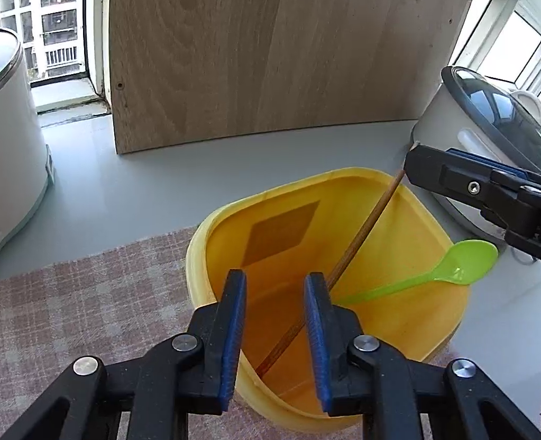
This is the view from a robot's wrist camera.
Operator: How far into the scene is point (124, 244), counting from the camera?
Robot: I'd estimate 11 inches.
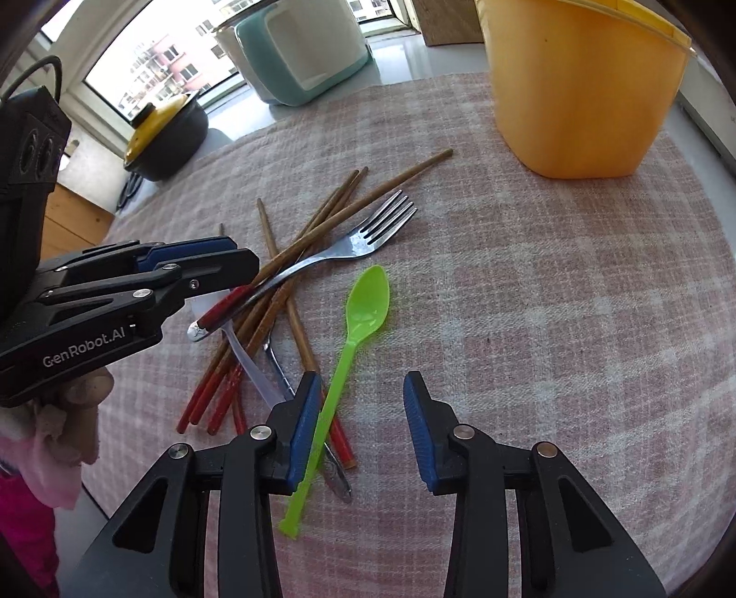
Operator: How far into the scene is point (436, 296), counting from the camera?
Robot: I'd estimate 6 inches.
